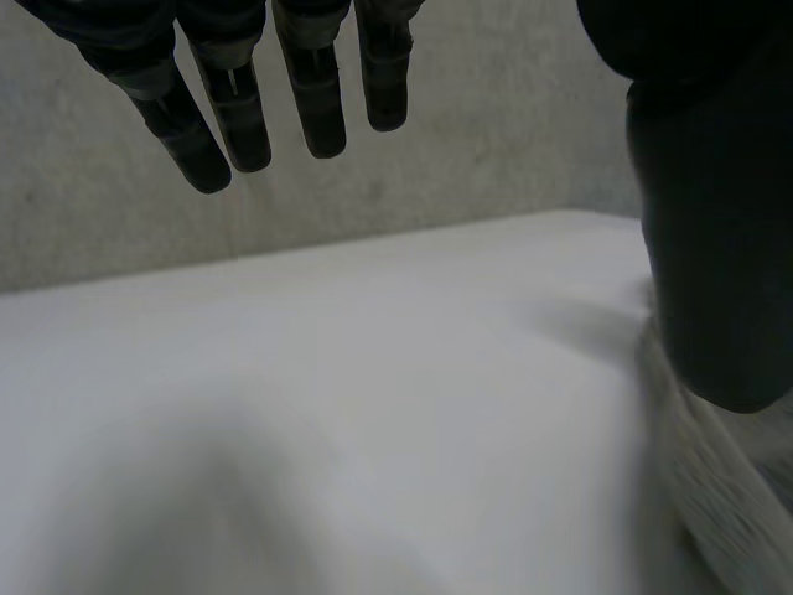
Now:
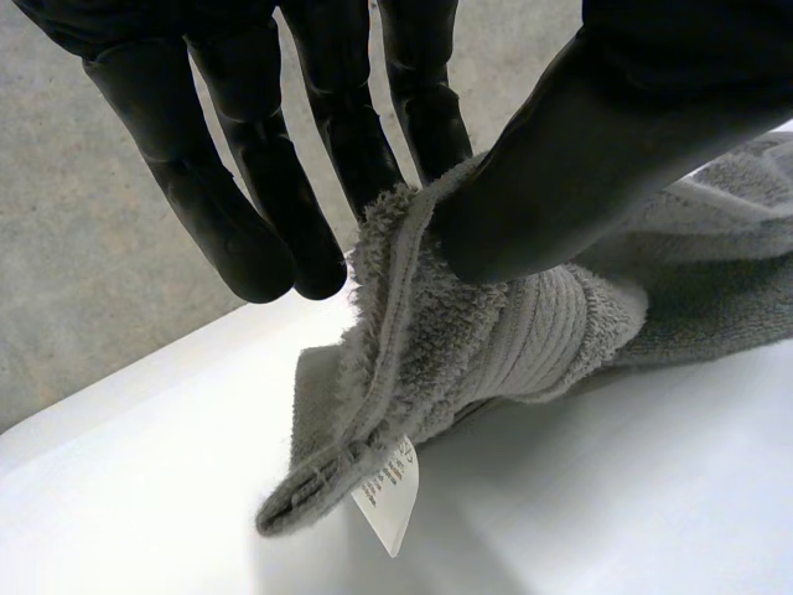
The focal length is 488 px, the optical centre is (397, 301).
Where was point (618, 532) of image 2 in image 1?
out of view
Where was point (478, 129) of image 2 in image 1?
[388, 182]
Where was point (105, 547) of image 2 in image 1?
out of view
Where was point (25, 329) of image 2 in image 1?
out of view
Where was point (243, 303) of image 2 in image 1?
[48, 285]
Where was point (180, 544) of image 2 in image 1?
out of view
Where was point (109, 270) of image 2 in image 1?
out of view
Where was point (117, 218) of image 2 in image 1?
out of view
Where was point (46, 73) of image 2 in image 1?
out of view
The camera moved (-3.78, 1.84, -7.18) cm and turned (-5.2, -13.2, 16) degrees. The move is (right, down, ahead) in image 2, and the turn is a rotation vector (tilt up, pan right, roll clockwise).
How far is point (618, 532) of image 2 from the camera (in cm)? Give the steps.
In image 1: out of view, so can't triangulate
Depth by eye ≈ 19.6 cm
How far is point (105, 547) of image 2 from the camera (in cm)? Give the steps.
In image 1: out of view, so can't triangulate
Depth by eye ≈ 31.3 cm
